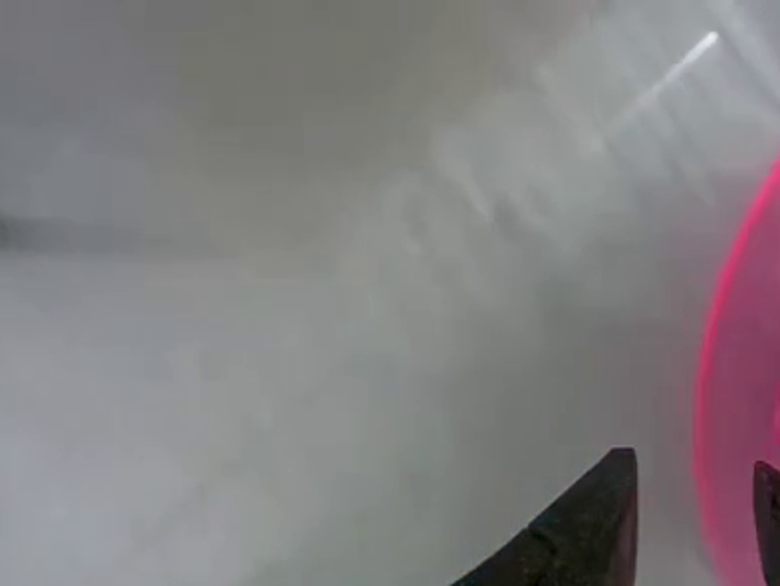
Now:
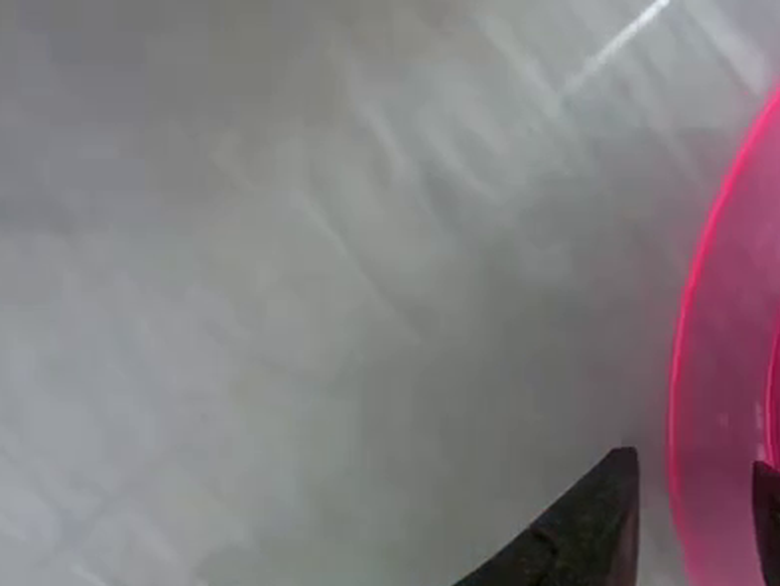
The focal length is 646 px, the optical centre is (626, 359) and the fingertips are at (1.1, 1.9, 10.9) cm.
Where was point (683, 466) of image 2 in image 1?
[707, 462]
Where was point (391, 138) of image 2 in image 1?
[467, 177]
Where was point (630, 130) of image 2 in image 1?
[664, 169]
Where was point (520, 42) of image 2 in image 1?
[572, 96]
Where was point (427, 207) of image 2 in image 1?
[496, 236]
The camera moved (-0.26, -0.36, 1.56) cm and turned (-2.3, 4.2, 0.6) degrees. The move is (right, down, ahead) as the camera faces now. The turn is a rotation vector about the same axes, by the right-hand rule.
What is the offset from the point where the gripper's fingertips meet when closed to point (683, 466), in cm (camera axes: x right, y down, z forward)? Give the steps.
Match in image 1: (707, 462)
Lens distortion: small
Corrected for the turn = (707, 462) rotated by (2.3, -4.2, -0.6) degrees = (660, 434)
Disparity in y = 434 − 466 = -32 px
Pixels from centre = 434 − 359 = 75 px
Depth = (focal length × move down − pixels from centre × move ahead) ÷ disparity = (646 × (-0.36) − 75 × 1.56) ÷ (-32) = (-232.56 − 117) ÷ (-32) = -349.56 ÷ (-32) = 10.9 cm
Right of the camera = (x − centre x) × depth ÷ focal length = (683 − 626) × 10.9 ÷ 646 = 1.0 cm
Down from the camera = (y − centre y) × depth ÷ focal length = (466 − 359) × 10.9 ÷ 646 = 1.8 cm
From the fingertips = (right, down, depth) − fingertips = (1.0, 1.8, 10.9) − (1.1, 1.9, 10.9) = (-0.1, -0.1, 0.0) cm
Is that point where the fingertips would close? yes
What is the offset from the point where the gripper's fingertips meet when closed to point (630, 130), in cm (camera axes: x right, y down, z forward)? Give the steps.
Match in image 1: (664, 169)
Lens distortion: small
Corrected for the turn = (664, 169) rotated by (2.3, -4.2, -0.6) degrees = (615, 141)
Disparity in x = 615 − 630 = -15 px
Pixels from centre = 615 − 626 = -11 px
Depth = (focal length × move right − pixels from centre × move ahead) ÷ disparity = (646 × (-0.26) − (-11) × 1.56) ÷ (-15) = (-167.96 − (-17.16)) ÷ (-15) = -150.8 ÷ (-15) = 10.1 cm
Right of the camera = (x − centre x) × depth ÷ focal length = (630 − 626) × 10.1 ÷ 646 = 0.1 cm
Down from the camera = (y − centre y) × depth ÷ focal length = (130 − 359) × 10.1 ÷ 646 = -3.6 cm
From the fingertips = (right, down, depth) − fingertips = (0.1, -3.6, 10.1) − (1.1, 1.9, 10.9) = (-1.0, -5.5, -0.8) cm
Is that point where the fingertips would close? no
